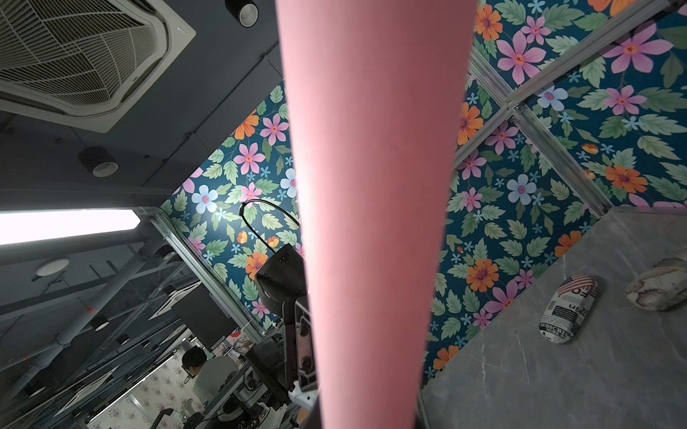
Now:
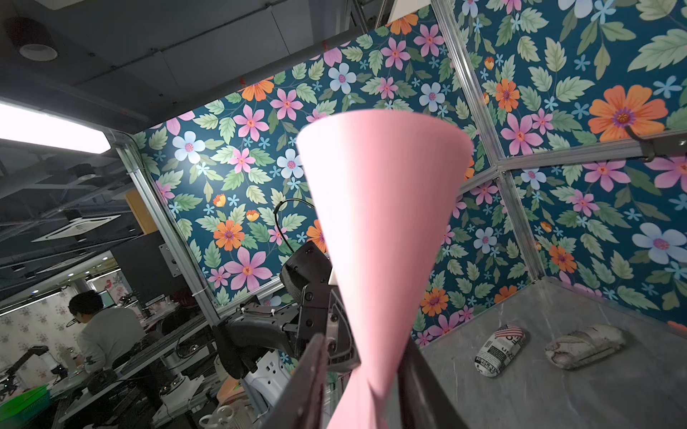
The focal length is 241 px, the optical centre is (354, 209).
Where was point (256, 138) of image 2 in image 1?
[257, 171]
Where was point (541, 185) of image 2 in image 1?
[564, 102]
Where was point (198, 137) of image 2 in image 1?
[210, 188]
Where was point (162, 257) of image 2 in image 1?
[215, 303]
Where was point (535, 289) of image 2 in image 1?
[602, 226]
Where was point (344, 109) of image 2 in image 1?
hidden
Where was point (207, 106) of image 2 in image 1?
[210, 158]
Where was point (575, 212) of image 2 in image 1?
[617, 116]
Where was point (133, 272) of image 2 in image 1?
[193, 320]
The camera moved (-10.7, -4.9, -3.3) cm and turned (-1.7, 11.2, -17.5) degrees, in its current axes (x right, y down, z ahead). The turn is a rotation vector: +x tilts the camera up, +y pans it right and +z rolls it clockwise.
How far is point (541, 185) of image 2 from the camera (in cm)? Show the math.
Match in image 1: (564, 102)
Lens distortion: small, but non-square pixels can throw off triangulation
Depth ~ 72.4 cm
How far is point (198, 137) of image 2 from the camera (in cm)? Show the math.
Match in image 1: (210, 188)
Lens distortion: small
With the camera's turn undone = (210, 188) rotated by (1.7, -11.2, 17.5) degrees = (153, 120)
Shift in x = 153 - 198 = -45 px
Pixels from centre = 153 - 354 = -201 px
Depth = (focal length * move right - pixels from centre * move ahead) / shift = (241 * (-10.7) - (-201) * (-3.3)) / (-45) = (-2578.7 - 663.3) / (-45) = -3242 / (-45) = 72.0 cm
